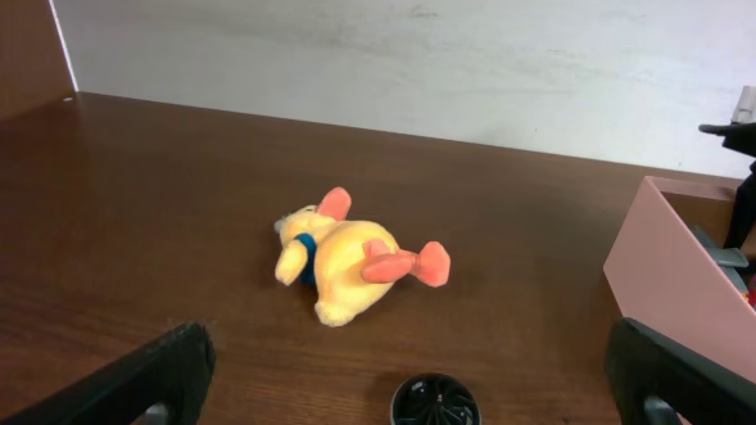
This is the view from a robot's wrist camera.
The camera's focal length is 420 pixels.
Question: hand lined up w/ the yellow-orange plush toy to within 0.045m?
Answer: no

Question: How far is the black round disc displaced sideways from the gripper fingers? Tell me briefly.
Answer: 0.014m right, roughly.

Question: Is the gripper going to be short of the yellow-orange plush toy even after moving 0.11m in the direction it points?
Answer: yes

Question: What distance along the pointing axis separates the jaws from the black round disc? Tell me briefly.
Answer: Around 0.094m forward.

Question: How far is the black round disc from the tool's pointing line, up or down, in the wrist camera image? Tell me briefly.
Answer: A correction of 0.142m down.

